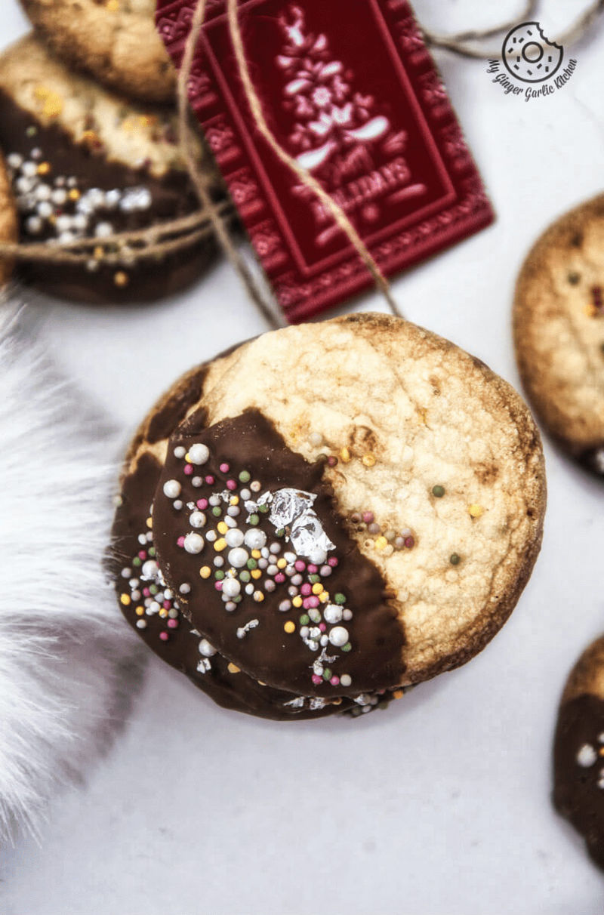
The object referred to as the silver leaf flake at <294, 519> is roughly 14 millimeters long.
To grasp the chocolate dipped cookie at <331, 515>, the gripper must open about 61 millimeters.
To grasp the silver leaf flake at <294, 519>, the gripper must open about 8 millimeters.
The silver leaf flake at <294, 519> appears at a camera distance of 163 millimeters.
